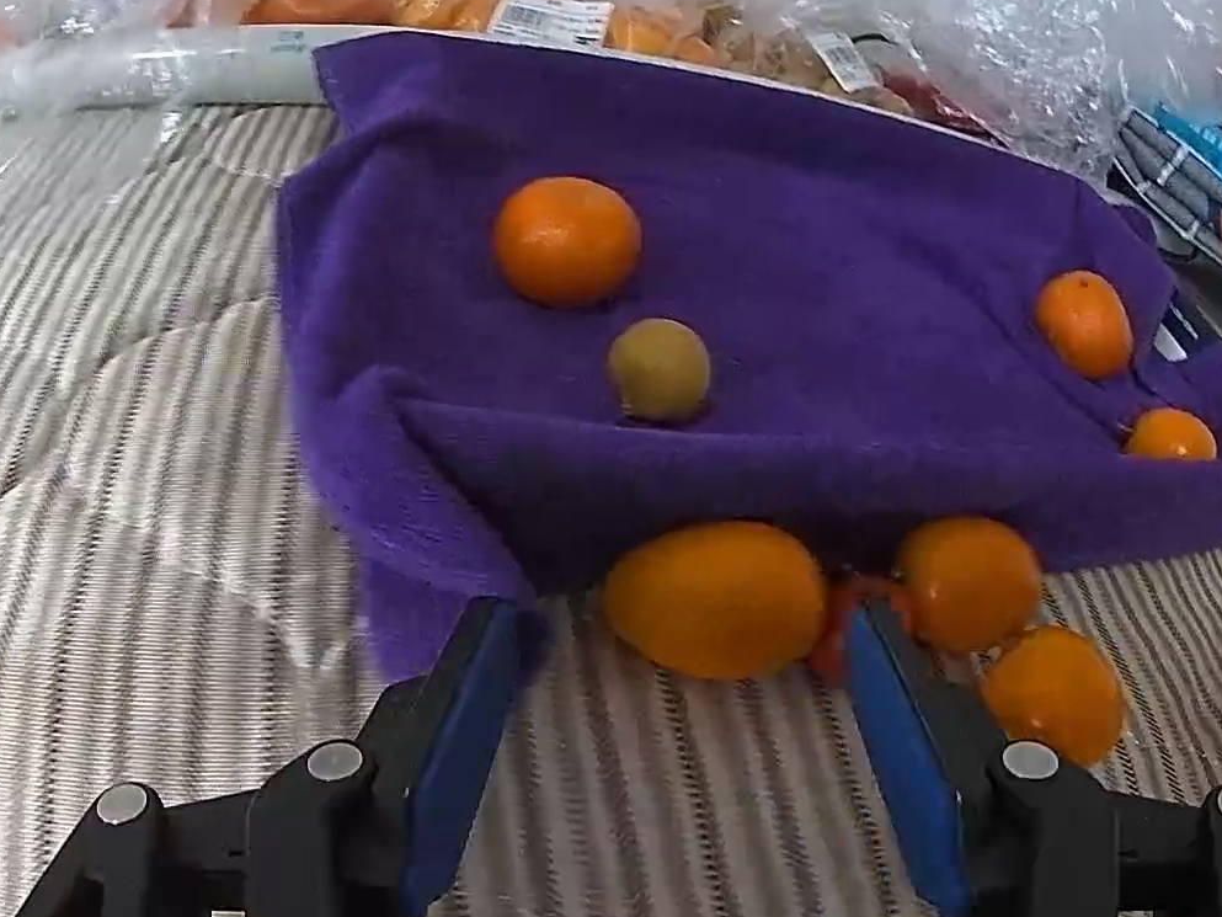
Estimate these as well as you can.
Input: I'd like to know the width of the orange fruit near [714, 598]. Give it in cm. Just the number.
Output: 3
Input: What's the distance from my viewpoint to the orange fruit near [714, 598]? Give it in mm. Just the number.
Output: 134
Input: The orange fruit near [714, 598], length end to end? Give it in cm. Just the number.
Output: 4
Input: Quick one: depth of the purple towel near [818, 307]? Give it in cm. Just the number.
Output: 24
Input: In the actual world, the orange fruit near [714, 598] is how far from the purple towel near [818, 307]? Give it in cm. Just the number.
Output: 14
